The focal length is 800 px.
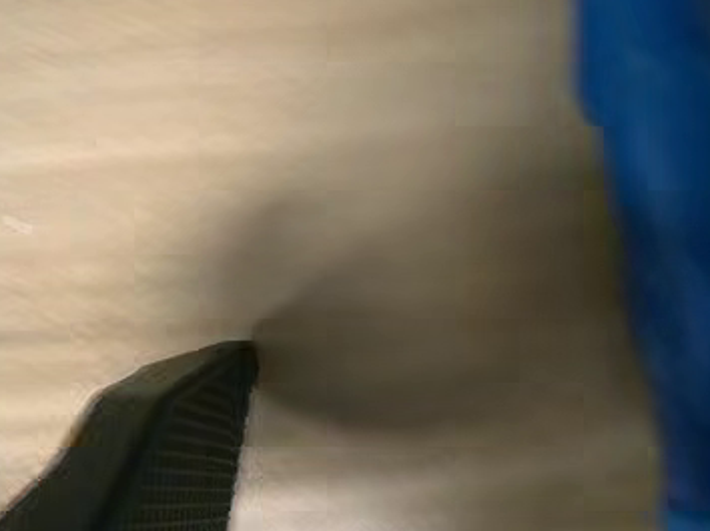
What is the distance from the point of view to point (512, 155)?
10.0cm

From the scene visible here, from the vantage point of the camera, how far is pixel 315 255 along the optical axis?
0.10m

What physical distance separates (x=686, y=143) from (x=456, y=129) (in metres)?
0.03

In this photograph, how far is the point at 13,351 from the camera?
0.11m

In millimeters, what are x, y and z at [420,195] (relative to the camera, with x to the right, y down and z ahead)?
(9, -9, 102)

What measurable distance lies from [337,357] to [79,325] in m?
0.04

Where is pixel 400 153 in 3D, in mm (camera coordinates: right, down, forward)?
(6, -14, 102)

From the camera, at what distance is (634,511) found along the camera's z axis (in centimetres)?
9.7

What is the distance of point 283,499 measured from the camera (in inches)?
4.10

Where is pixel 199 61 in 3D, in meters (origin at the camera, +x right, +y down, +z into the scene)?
(-0.020, -0.027, 0.108)

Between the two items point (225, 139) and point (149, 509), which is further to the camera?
point (225, 139)

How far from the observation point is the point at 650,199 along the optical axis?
87 mm

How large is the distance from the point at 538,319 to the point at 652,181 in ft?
0.08

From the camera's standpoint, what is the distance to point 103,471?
0.226ft

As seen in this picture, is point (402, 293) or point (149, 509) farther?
point (402, 293)

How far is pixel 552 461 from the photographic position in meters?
0.10

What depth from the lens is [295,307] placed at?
10.5 cm

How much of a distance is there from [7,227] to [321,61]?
0.157 ft

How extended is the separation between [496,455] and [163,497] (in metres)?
0.04

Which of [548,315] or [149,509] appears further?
[548,315]
